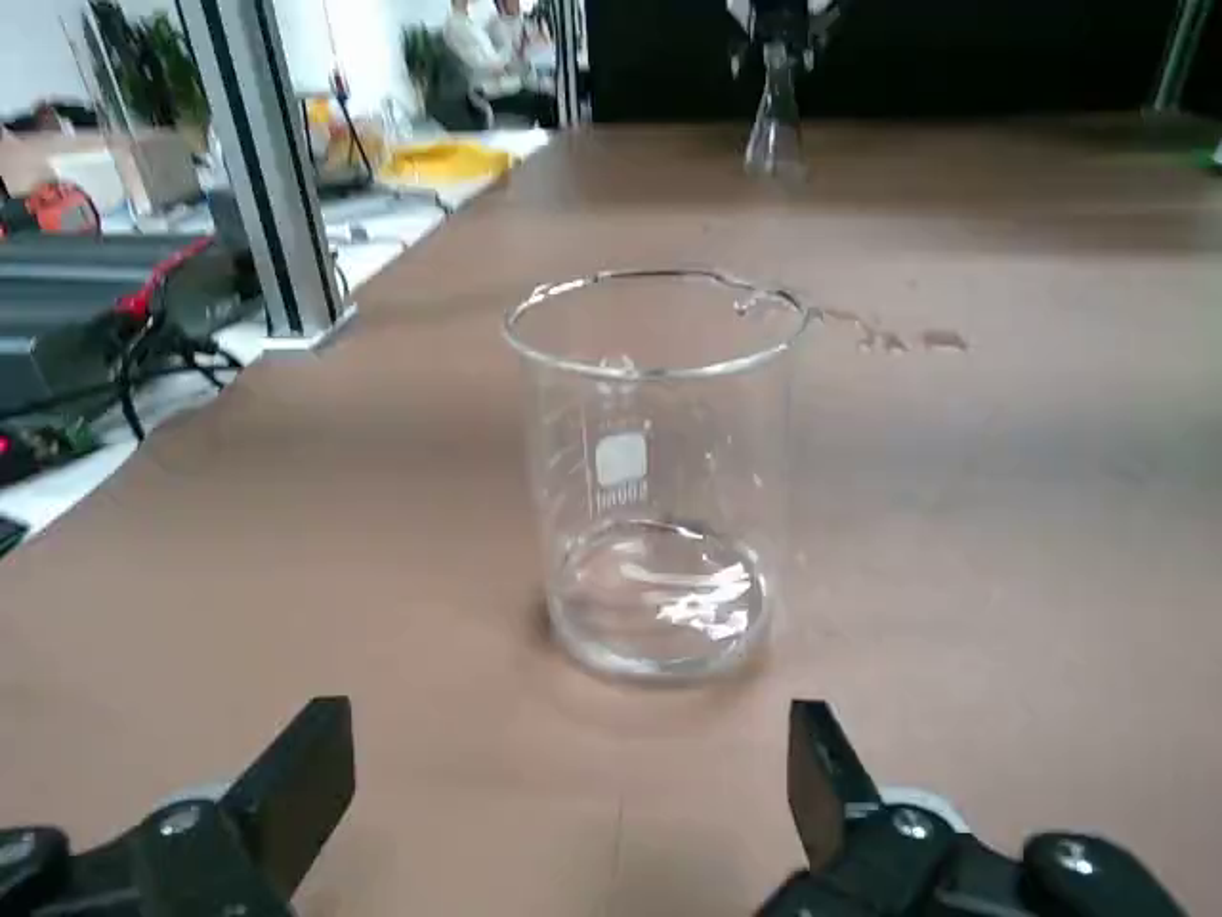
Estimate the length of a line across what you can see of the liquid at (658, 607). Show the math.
Physical span ≈ 6.1 cm
Endpoints: (658, 522), (658, 677)
Span in pixels = 677 − 522 = 155 px
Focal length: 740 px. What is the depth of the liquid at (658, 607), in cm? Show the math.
Depth = focal length × physical span / span in pixels = 740 × 6.1 / 155 = 29.1 cm
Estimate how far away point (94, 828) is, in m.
0.22
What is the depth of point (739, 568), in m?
0.30
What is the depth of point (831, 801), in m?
0.11
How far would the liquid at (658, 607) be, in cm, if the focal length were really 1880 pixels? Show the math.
Depth = focal length × physical span / span in pixels = 1880 × 6.1 / 155 = 74.0 cm
